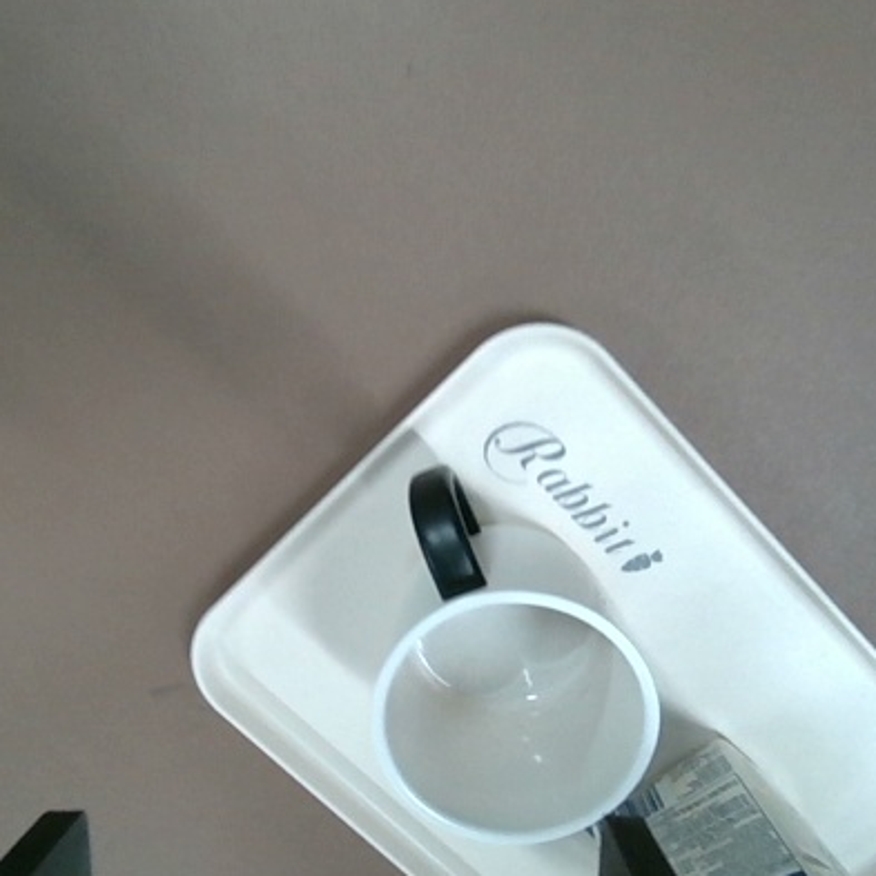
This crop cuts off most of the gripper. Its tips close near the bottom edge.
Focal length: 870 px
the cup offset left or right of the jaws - Right: 6.0 cm.
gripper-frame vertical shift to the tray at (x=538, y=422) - Up: 9.0 cm.
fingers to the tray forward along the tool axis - 18.3 cm.
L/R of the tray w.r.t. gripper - Right.
